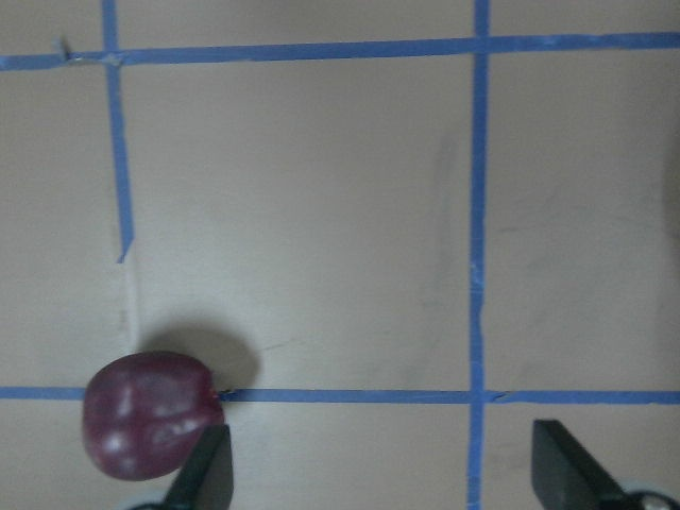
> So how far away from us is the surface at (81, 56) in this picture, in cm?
32.6 cm
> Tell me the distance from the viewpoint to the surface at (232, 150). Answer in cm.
33.1 cm
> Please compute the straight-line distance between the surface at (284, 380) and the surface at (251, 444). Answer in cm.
5.7 cm
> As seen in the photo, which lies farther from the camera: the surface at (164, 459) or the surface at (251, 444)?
The surface at (251, 444)
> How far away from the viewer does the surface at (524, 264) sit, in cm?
33.3 cm
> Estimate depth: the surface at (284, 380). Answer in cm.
35.7 cm
